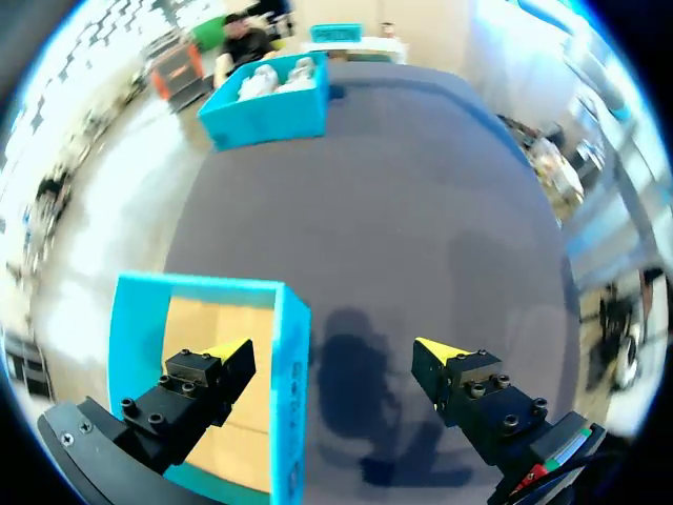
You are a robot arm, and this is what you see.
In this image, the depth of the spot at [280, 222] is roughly 0.40m.
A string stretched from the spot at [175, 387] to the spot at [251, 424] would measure 0.31m.
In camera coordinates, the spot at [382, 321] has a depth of 0.32m.
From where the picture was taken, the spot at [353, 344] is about 0.31m away.
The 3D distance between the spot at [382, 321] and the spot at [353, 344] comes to 0.06m.
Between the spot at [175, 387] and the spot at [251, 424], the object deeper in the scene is the spot at [251, 424].
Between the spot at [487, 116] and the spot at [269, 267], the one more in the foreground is the spot at [269, 267].
